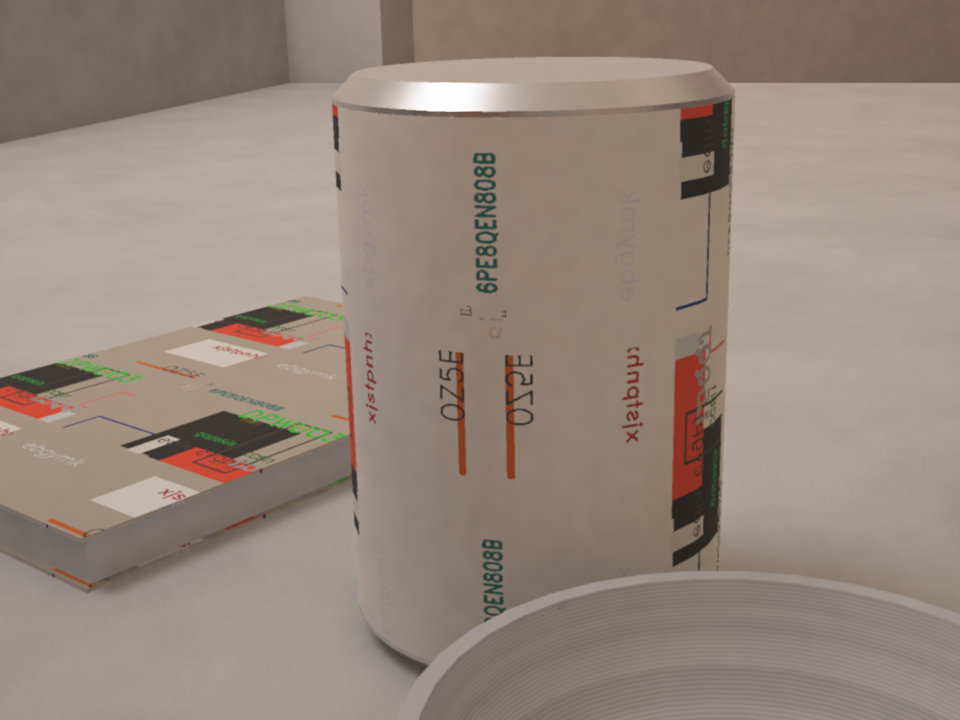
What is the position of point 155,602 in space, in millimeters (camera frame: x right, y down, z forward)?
(-69, 52, 277)

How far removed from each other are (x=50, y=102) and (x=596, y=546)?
1031 millimetres

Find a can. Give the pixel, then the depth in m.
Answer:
[531, 329], 0.216 m

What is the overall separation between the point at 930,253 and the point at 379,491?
1.392 feet

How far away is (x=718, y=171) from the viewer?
0.741 ft

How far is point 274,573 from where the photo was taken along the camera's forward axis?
0.29 meters

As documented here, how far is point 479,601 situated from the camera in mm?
232

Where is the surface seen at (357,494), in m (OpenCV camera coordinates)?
(-0.024, 0.026, 0.251)

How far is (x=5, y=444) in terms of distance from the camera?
33.6 centimetres

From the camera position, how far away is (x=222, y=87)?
57.42 inches

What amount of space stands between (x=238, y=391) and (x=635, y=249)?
0.19 meters

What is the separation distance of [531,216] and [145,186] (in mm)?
672

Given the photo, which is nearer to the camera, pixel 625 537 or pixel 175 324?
pixel 625 537

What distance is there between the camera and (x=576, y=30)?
276.2cm

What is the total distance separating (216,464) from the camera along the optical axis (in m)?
0.32

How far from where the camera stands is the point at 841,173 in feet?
2.71

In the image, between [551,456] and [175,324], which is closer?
[551,456]

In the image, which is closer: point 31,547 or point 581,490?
point 581,490
